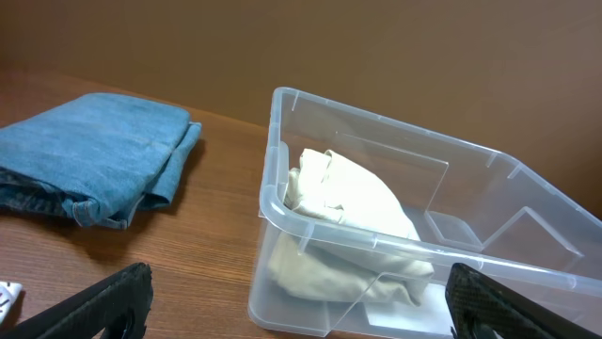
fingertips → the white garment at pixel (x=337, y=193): 246 millimeters.
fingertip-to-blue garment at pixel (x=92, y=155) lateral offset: Left: 213 millimeters.
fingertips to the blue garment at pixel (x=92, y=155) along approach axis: 211 millimeters.
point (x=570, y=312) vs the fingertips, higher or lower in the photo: Lower.
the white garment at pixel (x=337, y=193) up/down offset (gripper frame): Down: 100 millimeters.
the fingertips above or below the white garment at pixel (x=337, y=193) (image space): Below.
